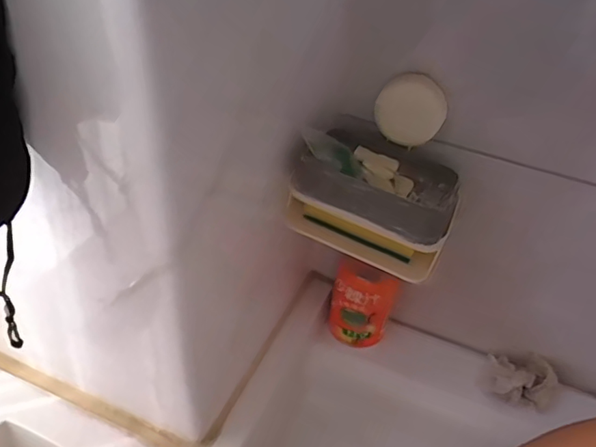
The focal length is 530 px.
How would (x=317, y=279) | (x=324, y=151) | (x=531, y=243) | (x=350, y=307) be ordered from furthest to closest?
(x=317, y=279)
(x=350, y=307)
(x=531, y=243)
(x=324, y=151)

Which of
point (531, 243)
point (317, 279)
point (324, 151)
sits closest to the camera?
point (324, 151)

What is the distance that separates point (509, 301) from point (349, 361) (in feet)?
0.547

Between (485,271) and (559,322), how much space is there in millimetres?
85

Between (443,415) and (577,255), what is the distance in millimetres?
195

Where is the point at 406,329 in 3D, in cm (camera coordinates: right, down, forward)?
(11.8, 11.5, 57.7)

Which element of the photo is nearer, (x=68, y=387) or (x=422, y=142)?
(x=422, y=142)

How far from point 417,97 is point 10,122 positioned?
27.3 cm

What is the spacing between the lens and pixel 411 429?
0.520 metres

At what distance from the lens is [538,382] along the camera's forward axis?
0.497m

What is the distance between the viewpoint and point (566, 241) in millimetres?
446

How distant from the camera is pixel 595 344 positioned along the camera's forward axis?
49.3 centimetres

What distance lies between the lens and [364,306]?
0.507 m

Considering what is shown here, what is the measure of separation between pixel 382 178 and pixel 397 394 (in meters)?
0.224

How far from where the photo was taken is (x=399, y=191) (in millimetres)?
427

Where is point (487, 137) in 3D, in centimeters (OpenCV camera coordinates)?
(15.3, -6.9, 42.8)

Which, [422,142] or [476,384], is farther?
[476,384]

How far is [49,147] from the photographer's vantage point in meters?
0.336

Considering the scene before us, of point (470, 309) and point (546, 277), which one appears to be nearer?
point (546, 277)

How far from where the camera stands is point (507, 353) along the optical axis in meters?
0.538

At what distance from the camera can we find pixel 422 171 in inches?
17.04

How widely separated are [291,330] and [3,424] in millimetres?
266

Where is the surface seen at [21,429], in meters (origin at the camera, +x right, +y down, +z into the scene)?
(-0.232, 0.173, 0.454)
